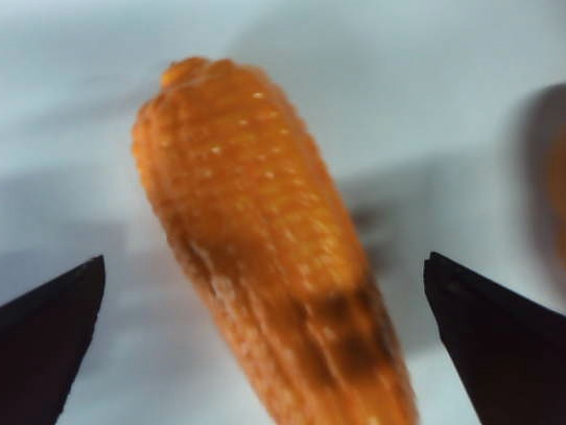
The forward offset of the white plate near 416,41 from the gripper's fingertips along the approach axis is 7.4cm.
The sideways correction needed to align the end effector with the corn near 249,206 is 0.4cm left.
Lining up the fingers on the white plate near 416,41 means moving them 5.7cm right and 5.6cm up.
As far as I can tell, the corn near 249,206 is 11.7cm from the camera.
